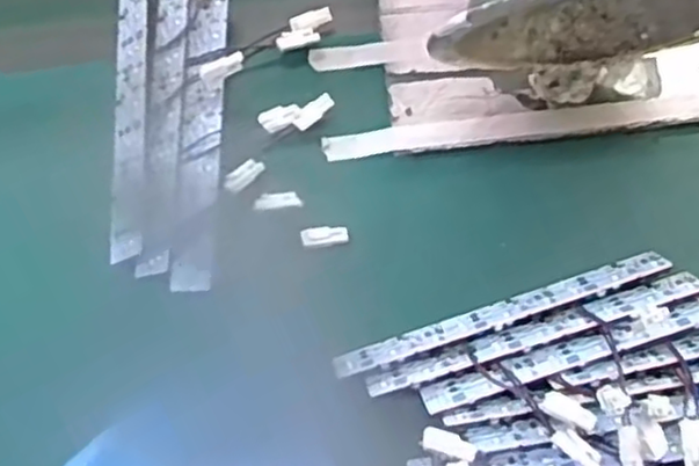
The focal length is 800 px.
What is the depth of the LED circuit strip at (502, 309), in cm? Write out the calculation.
Endpoints: (335, 370), (666, 258)
True size ≈ 19.2 cm
Size in pixels = √((666 - 335)² + (370 - 258)²) = 349 px
Depth = focal length · true size / size in pixels = 800 · 19.2 / 349 = 44.0 cm
